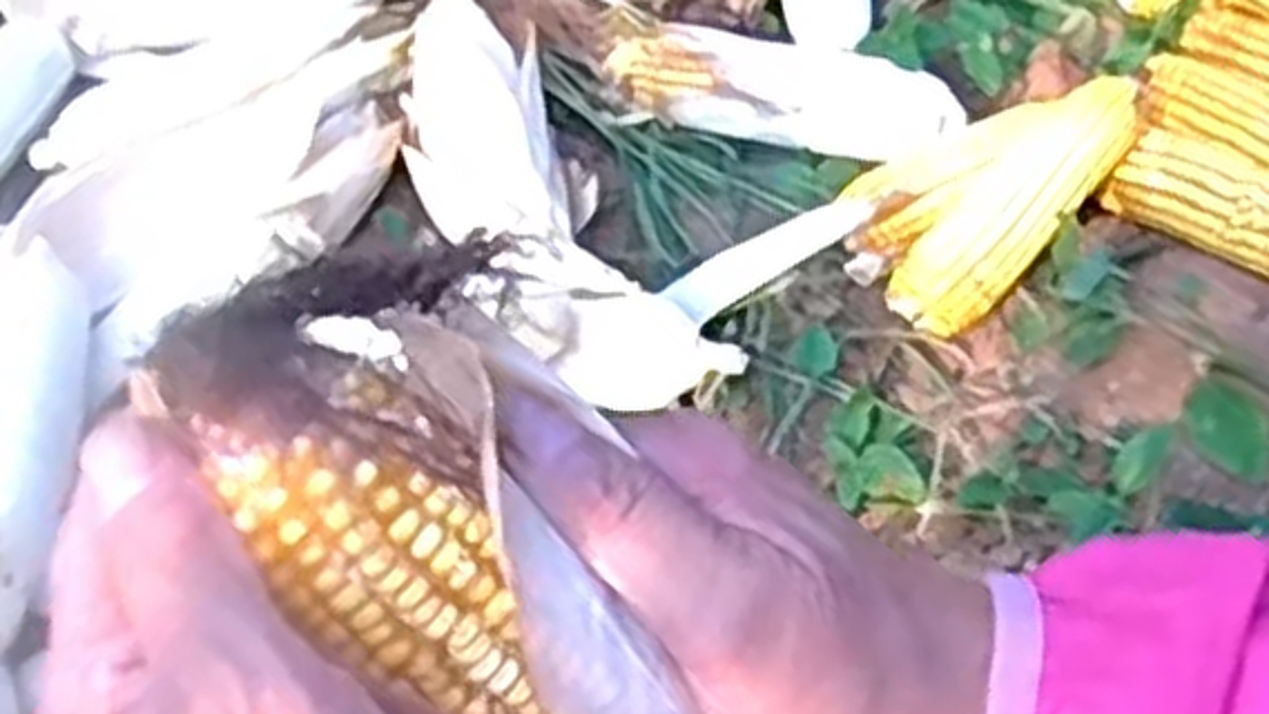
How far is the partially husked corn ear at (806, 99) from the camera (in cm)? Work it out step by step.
Opposite edges: (601, 61), (965, 124)
Actual size ≈ 21.5 cm
Size in the image = √((965 − 601)² + (124 − 61)²) = 369 px
Focal length ≈ 1540 px
Depth = focal length × actual size / size in the image = 1540 × 21.5 / 369 = 89.7 cm
